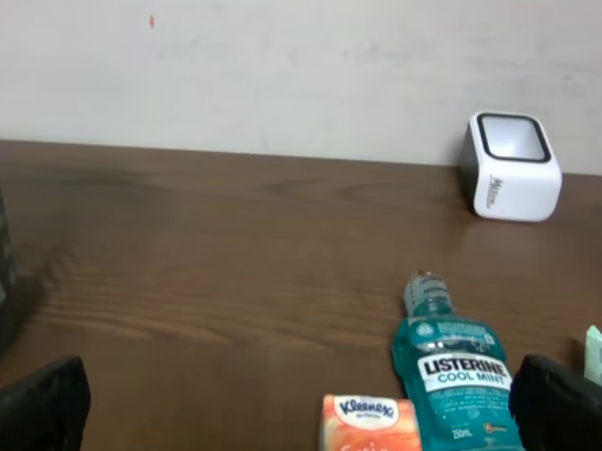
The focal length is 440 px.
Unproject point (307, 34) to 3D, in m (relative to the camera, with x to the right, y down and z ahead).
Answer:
(0.008, -0.224, 0.517)

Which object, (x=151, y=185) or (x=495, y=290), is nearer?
(x=495, y=290)

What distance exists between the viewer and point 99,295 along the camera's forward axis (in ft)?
1.146

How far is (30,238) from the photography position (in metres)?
0.407

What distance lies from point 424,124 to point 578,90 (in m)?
0.186

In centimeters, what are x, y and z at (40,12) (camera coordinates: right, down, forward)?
(-31.1, -25.4, 51.7)

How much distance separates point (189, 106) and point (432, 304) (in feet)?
1.323

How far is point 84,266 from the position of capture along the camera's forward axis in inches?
14.87

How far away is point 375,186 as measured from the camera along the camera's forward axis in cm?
53.5

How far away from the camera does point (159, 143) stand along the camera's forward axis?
0.593 m

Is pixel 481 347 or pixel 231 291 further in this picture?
pixel 231 291

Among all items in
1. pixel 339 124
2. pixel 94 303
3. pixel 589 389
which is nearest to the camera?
pixel 589 389

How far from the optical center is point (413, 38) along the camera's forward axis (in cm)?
51.5

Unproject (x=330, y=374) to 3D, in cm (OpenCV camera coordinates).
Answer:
(2.0, 10.1, 29.9)

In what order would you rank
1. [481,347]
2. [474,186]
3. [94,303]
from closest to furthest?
[481,347] < [94,303] < [474,186]

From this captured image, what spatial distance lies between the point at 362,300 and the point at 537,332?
0.449ft

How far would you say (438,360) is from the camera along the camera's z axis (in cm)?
27.0

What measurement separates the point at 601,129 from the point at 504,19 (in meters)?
0.196

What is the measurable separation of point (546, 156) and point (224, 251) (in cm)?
34.9

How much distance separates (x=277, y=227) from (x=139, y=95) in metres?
0.275

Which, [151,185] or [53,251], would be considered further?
[151,185]

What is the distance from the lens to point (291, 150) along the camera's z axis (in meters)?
0.592

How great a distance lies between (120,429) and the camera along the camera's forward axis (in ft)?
0.838
